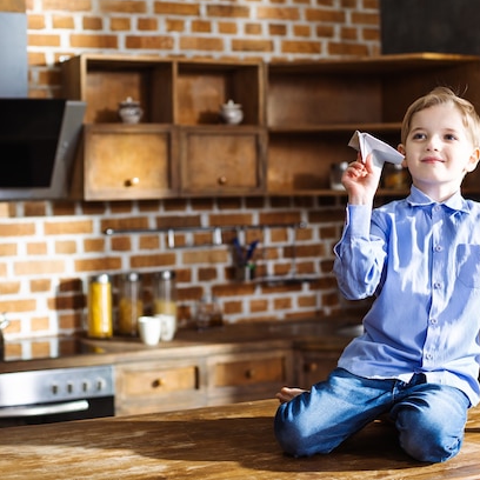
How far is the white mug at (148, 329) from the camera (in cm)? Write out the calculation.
Edge pixels: (150, 316), (150, 346)
True size ≈ 12.1 cm
Size in the image = 346 − 316 = 30 px
Focal length ≈ 1040 px
Distance from the camera = focal length × true size ÷ size in the image = 1040 × 12.1 ÷ 30 = 419.5 cm
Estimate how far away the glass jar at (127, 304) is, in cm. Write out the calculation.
Edge pixels: (129, 272), (129, 336)
True size ≈ 27.9 cm
Size in the image = 336 − 272 = 64 px
Distance from the camera = focal length × true size ÷ size in the image = 1040 × 27.9 ÷ 64 = 453.4 cm
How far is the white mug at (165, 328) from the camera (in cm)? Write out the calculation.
Edge pixels: (166, 314), (166, 342)
True size ≈ 11.7 cm
Size in the image = 342 − 314 = 28 px
Distance from the camera = focal length × true size ÷ size in the image = 1040 × 11.7 ÷ 28 = 434.6 cm
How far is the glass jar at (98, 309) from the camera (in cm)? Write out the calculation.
Edge pixels: (100, 274), (100, 338)
True size ≈ 27.5 cm
Size in the image = 338 − 274 = 64 px
Distance from the camera = focal length × true size ÷ size in the image = 1040 × 27.5 ÷ 64 = 446.9 cm
